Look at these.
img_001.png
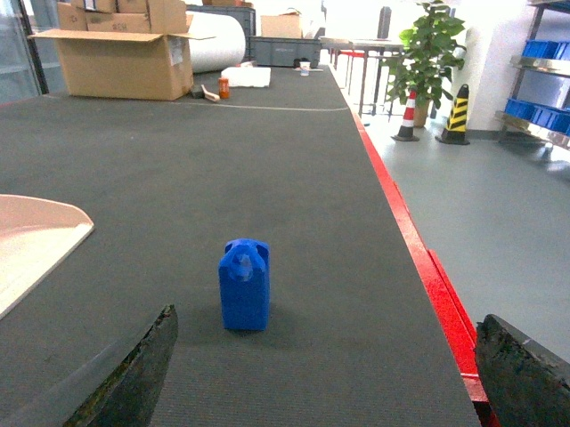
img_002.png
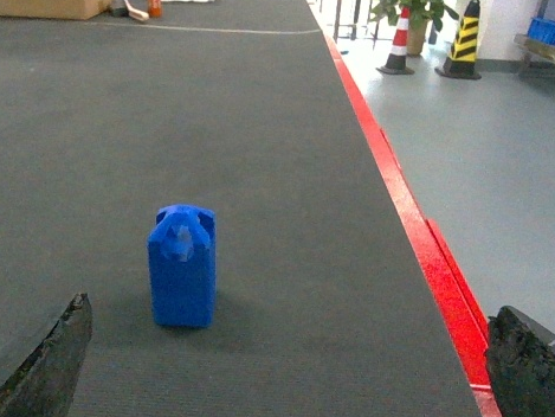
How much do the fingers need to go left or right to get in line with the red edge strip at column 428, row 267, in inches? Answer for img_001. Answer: Right by 6.8 inches
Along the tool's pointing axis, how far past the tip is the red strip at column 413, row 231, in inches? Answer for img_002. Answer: Around 13.1 inches
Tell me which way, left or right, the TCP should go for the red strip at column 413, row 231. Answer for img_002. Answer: Right
